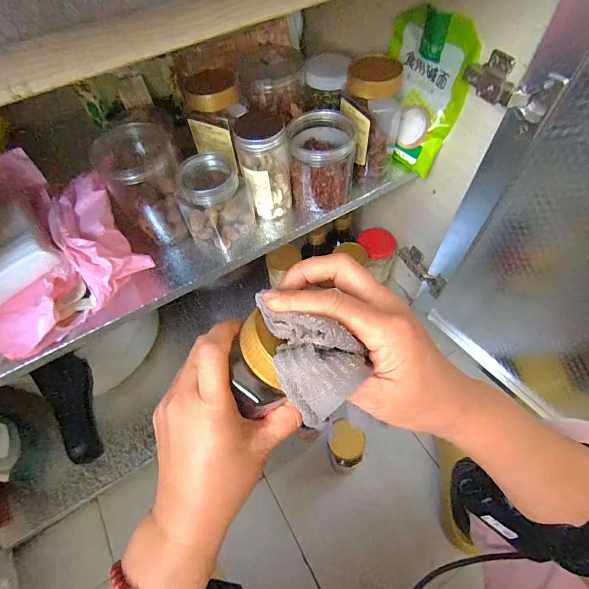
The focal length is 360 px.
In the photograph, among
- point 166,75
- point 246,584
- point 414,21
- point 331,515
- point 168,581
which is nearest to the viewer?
point 168,581

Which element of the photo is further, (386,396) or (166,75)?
(166,75)

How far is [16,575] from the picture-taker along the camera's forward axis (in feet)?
1.76

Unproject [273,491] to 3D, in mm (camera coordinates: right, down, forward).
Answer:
(-41, 379, 686)

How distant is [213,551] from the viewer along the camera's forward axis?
0.720 ft

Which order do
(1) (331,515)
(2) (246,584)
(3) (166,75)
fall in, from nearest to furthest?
1. (3) (166,75)
2. (2) (246,584)
3. (1) (331,515)

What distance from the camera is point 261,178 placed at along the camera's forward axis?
426mm

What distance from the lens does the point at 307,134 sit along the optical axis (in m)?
0.47

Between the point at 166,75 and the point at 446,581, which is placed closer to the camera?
the point at 166,75

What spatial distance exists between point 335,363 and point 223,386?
0.242ft

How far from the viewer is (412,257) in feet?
2.19

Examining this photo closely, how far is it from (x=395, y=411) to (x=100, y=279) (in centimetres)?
31.6

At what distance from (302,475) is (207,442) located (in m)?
0.57

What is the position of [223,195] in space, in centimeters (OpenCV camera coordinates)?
(-8.2, -11.4, 41.2)

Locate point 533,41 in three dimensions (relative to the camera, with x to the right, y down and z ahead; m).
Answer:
(0.227, -0.240, 0.338)

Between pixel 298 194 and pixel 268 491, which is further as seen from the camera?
pixel 268 491

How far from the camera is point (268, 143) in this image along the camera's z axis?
0.40 m

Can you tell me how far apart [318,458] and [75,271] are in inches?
22.55

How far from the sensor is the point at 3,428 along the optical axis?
1.861 feet

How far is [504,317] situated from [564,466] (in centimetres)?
71.8

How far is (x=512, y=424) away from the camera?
22.3 centimetres

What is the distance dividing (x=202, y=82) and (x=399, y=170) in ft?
0.96

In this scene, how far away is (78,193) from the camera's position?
1.387 feet
